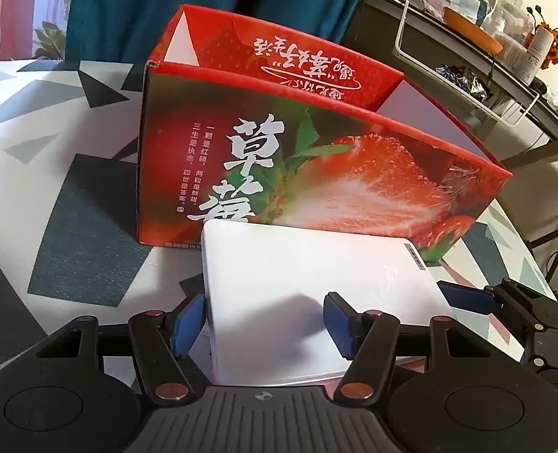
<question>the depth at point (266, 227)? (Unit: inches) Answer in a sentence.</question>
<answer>It's about 8 in away.</answer>
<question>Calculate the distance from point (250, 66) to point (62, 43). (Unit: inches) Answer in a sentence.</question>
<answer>I get 30 in.</answer>
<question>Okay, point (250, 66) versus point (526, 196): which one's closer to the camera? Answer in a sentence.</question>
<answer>Point (250, 66) is nearer the lens.</answer>
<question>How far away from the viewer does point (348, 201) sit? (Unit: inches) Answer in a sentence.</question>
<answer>It's about 8 in away.</answer>
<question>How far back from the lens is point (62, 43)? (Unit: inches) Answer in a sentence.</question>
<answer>The camera is 25 in from point (62, 43).</answer>
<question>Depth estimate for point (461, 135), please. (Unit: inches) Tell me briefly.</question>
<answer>About 11 in from the camera.</answer>
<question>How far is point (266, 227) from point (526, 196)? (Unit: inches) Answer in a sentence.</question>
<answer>I'd say 59 in.</answer>
